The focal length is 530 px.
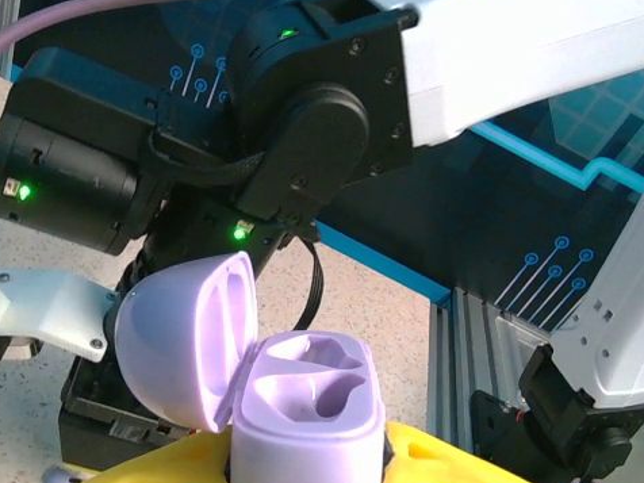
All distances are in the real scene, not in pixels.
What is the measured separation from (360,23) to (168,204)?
4.22 inches

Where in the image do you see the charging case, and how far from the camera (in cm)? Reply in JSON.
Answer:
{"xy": [306, 441], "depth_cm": 6.0}

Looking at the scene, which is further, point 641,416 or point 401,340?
point 401,340

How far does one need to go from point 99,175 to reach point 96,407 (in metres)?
0.107

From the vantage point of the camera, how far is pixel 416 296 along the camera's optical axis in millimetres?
685

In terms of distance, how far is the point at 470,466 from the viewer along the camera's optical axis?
0.241 ft

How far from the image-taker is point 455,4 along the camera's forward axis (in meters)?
0.191

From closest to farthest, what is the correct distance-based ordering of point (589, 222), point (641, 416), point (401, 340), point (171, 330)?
point (171, 330) → point (641, 416) → point (401, 340) → point (589, 222)

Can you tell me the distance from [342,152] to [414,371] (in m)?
0.410

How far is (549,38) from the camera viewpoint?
208 mm

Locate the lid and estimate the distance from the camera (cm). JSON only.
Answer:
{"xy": [186, 347], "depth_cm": 6.5}

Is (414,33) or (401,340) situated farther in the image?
(401,340)

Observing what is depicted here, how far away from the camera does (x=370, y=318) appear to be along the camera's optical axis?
59.8 centimetres

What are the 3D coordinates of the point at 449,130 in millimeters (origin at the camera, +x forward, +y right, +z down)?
(213, 50, -44)

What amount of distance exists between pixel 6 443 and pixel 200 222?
0.717 ft

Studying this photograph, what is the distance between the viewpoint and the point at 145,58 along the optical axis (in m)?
0.704

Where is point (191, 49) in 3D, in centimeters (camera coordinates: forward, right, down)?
(68.7, -17.0, -25.0)

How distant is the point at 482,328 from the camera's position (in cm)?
69.2

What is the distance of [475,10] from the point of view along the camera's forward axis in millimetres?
194
